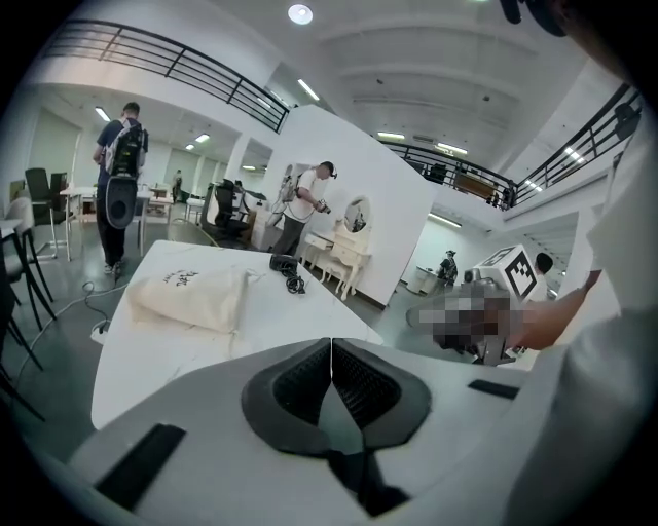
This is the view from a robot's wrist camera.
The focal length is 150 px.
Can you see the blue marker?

nope

Give a pixel on any bag, and its distance along the optical axis in centimetres.

<195, 297>, 26 cm

